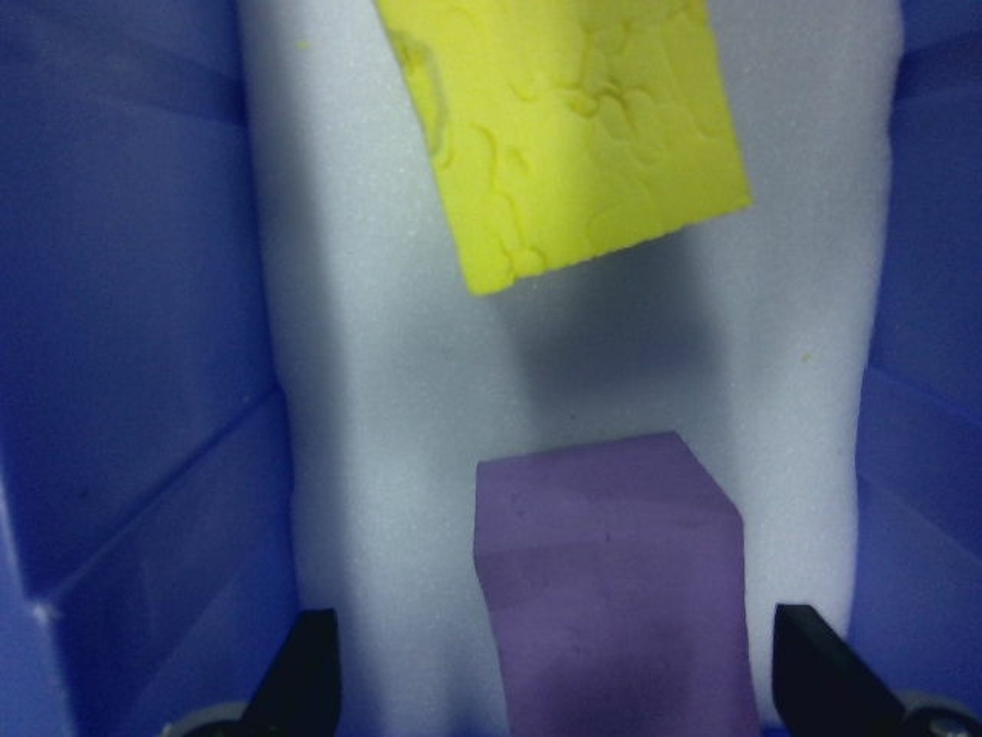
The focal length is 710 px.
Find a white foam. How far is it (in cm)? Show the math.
Location: (721, 333)
Endpoints: (280, 367), (861, 367)
Size in pixels = 861 - 280 = 581 px
Physical size ≈ 14.3 cm
Depth = focal length × physical size / size in pixels = 710 × 14.3 / 581 = 17.5 cm
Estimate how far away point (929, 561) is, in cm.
15.7
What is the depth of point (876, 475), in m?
0.173
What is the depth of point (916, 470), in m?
0.158
